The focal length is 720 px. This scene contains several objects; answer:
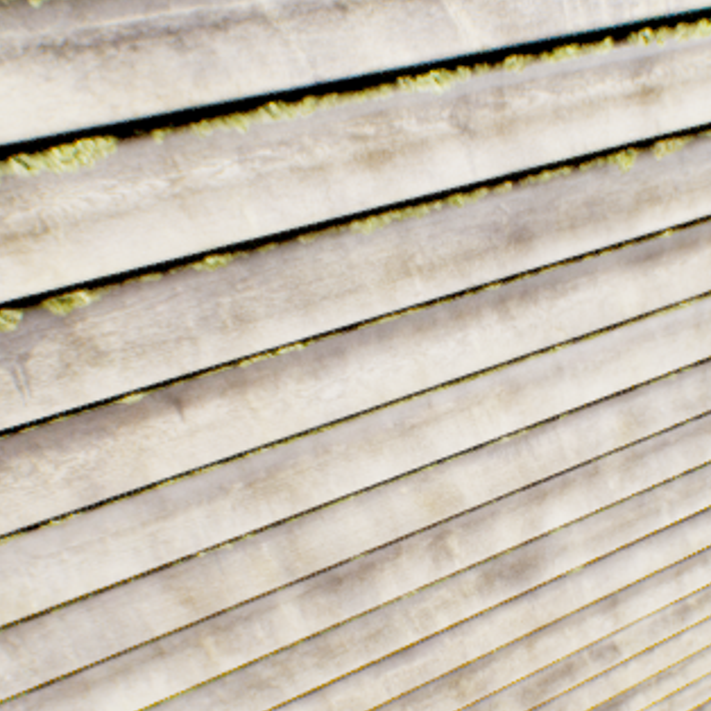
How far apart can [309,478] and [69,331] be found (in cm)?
65

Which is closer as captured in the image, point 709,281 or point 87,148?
point 87,148

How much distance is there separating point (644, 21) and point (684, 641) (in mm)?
2492

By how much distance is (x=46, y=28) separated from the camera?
1347 millimetres

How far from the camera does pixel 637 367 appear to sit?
211cm

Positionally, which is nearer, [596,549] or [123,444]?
[123,444]

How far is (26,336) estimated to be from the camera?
1515mm

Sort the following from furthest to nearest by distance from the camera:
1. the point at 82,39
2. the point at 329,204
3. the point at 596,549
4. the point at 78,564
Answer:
the point at 596,549
the point at 78,564
the point at 329,204
the point at 82,39

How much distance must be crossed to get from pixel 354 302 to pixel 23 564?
948 mm

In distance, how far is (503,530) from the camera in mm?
2198

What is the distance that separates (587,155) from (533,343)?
1.58 ft

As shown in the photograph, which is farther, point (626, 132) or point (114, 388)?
point (626, 132)

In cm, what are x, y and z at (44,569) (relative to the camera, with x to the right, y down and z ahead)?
(-70, 50, 172)

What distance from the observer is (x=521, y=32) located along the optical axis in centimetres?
160

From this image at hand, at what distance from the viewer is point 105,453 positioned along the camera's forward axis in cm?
166

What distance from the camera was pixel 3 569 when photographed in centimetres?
169

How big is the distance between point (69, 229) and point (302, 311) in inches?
18.5

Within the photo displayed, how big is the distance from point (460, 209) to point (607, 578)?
1559 millimetres

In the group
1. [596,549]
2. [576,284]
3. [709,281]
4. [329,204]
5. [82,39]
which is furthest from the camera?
[596,549]

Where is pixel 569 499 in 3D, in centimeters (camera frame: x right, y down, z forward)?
(70, 47, 225)

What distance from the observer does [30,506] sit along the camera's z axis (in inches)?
64.9

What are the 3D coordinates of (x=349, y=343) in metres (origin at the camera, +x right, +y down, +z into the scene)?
(0.00, -0.02, 1.75)

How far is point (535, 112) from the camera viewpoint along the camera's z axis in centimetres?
168
